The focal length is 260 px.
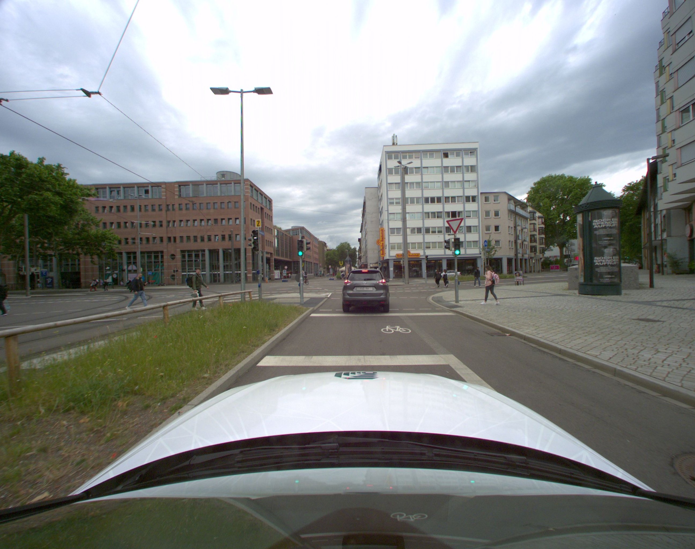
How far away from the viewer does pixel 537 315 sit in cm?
804

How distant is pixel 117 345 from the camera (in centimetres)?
384

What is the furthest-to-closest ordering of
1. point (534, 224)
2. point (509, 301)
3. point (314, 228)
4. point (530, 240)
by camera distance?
point (534, 224), point (530, 240), point (314, 228), point (509, 301)

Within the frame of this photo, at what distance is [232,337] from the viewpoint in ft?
17.5

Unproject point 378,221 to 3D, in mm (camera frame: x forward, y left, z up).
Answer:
(63168, -6340, 12401)

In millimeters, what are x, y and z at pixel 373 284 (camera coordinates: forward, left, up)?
(9209, -748, -395)

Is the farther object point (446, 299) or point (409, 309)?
point (446, 299)

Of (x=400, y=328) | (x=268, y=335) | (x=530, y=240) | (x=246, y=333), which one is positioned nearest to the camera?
(x=246, y=333)

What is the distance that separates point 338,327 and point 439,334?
2693 mm

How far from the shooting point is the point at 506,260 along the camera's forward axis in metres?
48.9

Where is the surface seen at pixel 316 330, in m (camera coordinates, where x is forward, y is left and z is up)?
(6.92, 0.96, -1.50)

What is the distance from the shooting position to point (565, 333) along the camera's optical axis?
226 inches

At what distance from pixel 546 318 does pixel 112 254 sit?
186 feet

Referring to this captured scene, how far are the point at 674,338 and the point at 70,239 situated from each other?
60.3m

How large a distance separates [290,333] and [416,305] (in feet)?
23.1

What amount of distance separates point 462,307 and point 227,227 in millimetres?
50571

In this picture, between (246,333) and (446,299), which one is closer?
(246,333)

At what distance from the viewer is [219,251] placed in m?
50.9

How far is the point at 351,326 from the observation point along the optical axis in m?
7.40

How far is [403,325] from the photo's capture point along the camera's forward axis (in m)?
7.47

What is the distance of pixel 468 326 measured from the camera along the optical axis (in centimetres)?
718

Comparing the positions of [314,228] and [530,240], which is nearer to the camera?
[314,228]

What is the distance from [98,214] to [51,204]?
2938 centimetres
